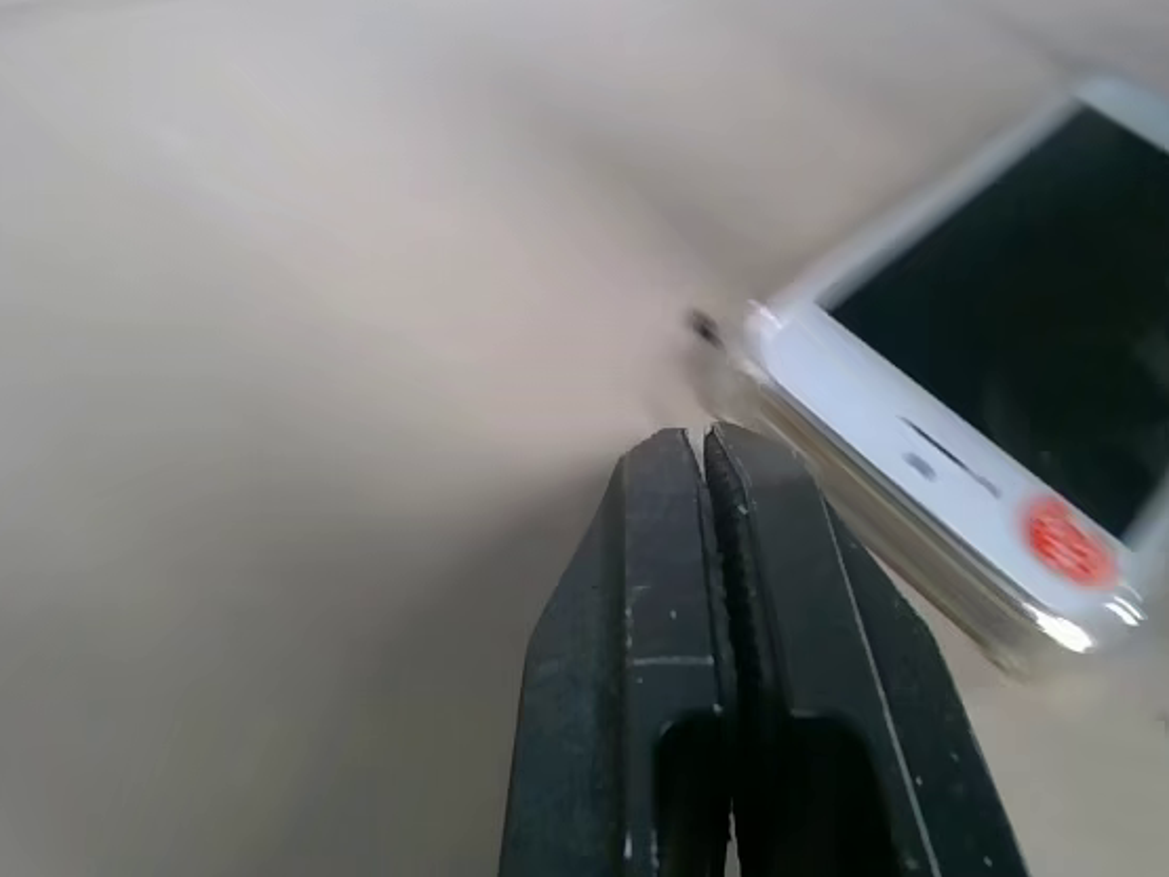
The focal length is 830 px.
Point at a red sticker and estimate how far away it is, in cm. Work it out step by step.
Position in the image: (1068, 549)
Endpoints: (1030, 507), (1105, 586)
Size in pixels = √((1105 − 1030)² + (586 − 507)²) = 109 px
Actual size ≈ 1.3 cm
Distance from the camera = focal length × actual size ÷ size in pixels = 830 × 1.3 ÷ 109 = 9.9 cm
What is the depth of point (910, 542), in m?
0.104
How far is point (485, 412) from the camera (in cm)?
10.7
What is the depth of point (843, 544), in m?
0.072
